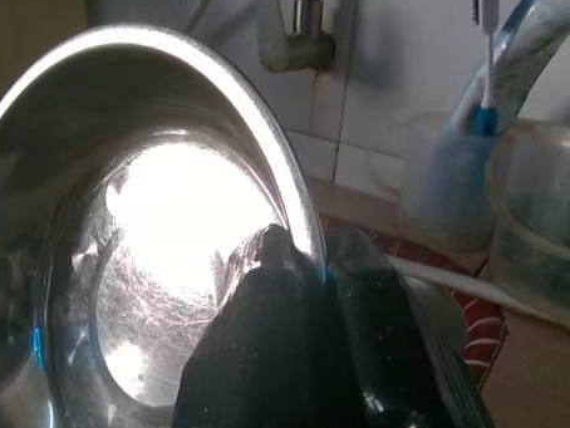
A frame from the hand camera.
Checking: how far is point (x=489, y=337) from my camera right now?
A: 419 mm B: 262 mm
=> B
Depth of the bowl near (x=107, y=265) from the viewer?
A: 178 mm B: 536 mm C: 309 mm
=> A
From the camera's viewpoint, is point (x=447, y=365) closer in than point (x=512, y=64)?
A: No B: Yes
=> B
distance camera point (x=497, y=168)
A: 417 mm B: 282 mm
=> B
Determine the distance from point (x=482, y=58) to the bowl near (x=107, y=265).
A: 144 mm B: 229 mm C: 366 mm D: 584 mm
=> B
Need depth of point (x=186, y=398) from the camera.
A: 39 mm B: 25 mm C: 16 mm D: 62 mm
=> D
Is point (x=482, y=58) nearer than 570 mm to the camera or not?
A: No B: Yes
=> B
